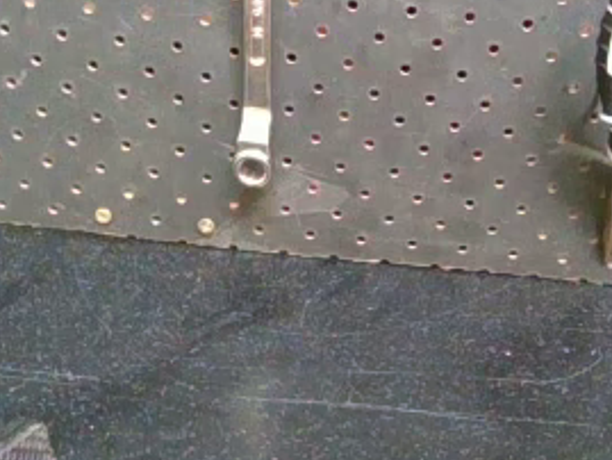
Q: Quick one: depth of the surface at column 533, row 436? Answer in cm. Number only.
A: 29
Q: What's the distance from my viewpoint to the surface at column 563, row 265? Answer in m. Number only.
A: 0.37
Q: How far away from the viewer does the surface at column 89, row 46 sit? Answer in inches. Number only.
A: 14
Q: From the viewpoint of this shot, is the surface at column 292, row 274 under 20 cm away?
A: nope
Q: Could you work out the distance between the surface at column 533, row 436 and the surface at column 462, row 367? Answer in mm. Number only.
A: 44
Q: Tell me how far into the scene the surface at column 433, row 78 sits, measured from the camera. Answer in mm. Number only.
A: 329
